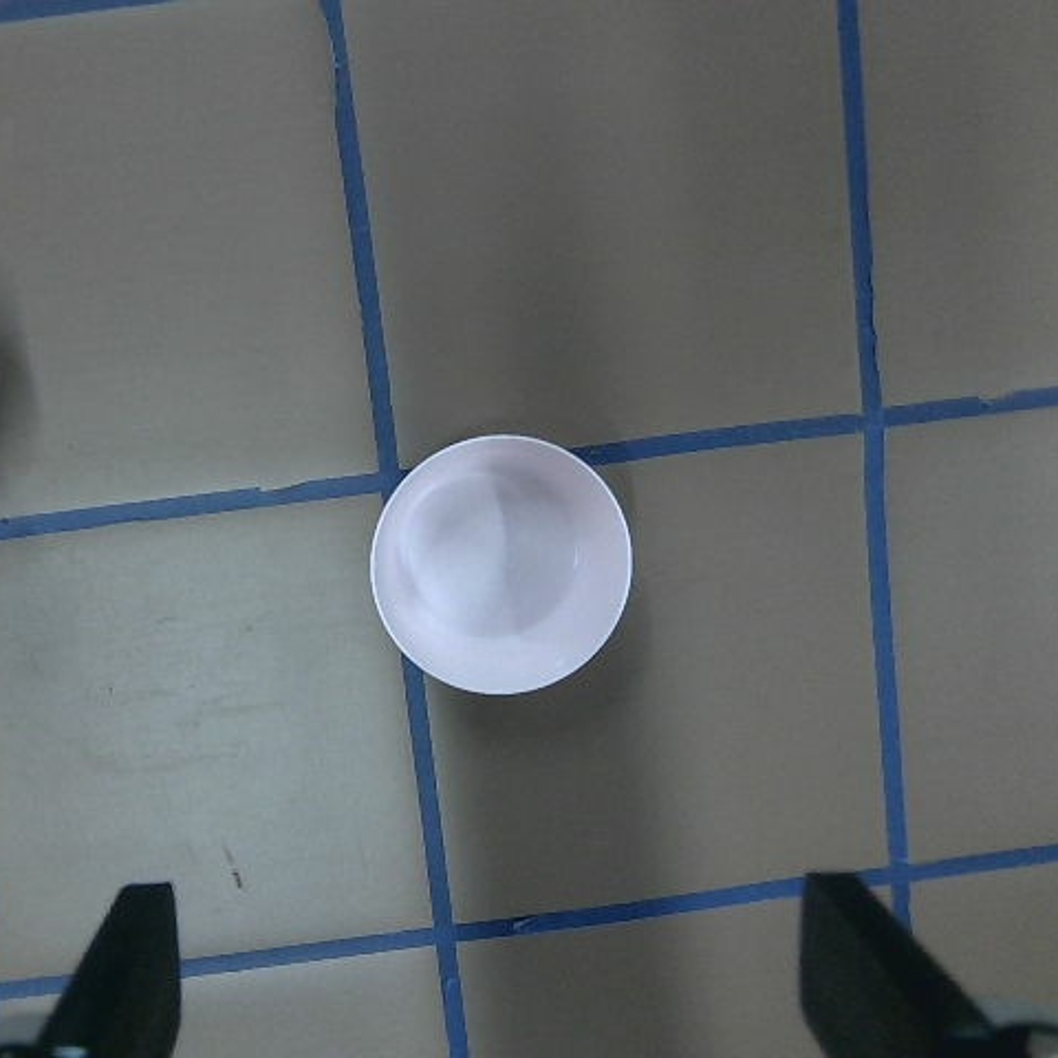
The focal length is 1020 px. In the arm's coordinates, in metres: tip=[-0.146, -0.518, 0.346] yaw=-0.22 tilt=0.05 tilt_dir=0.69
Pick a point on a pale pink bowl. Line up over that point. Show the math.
Pale pink bowl: at (501, 563)
Where the gripper would land: (412, 598)
Offset right in the image ≈ 0.045 m
Offset up in the image ≈ 0.016 m
Image right, in the arm's axes = (cos(yaw), sin(yaw)) = (cos(-0.22), sin(-0.22)) = (0.976, -0.218)
Image up, in the arm's axes = (-sin(yaw), cos(yaw)) = (0.218, 0.976)
Move = offset right × image right + offset up × image up = 0.045 × (0.976, -0.218) + 0.016 × (0.218, 0.976) = (0.047, 0.006) m
New position = tip + move = (-0.146, -0.518) + (0.047, 0.006) = (-0.099, -0.512) m
Length of the move = √(0.047² + 0.006²) = 0.047 m
Lined up before moving (within 0.02 m)? 0.047 ≥ 0.02, so no
